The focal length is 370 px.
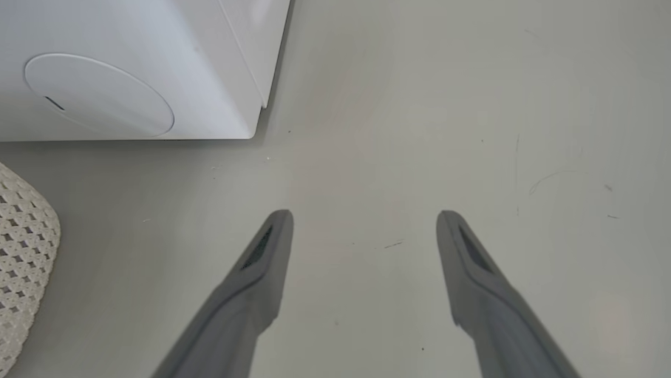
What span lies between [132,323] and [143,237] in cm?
6.9

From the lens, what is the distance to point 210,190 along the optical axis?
33.4 centimetres

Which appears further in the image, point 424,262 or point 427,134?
point 427,134

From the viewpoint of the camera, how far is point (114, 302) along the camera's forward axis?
0.304 metres

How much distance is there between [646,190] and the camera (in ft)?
0.898

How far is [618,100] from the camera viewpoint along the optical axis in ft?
1.017

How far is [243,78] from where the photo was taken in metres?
0.290

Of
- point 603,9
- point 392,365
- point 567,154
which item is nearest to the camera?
point 392,365

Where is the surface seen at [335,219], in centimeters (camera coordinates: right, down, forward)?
(0.0, 2.5, 30.4)

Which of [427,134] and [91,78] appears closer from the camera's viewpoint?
[91,78]

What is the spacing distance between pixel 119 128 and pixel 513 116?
1.134ft

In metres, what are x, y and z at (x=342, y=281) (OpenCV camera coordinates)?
(0.005, 0.069, 0.282)

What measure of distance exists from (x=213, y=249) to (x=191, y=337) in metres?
0.255

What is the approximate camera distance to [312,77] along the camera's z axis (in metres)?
0.373

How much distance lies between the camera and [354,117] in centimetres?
34.4

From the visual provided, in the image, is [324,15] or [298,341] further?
[324,15]

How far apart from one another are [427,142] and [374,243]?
102 millimetres

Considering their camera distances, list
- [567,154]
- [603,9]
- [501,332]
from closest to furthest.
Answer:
[501,332]
[567,154]
[603,9]

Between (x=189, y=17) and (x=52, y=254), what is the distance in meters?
0.242

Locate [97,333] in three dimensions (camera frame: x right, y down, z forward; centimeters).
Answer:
(-18.3, 11.1, 29.5)

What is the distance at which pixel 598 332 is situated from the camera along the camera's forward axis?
24.1 cm

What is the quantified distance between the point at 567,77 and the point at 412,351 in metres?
0.279

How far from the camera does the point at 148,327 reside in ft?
0.955
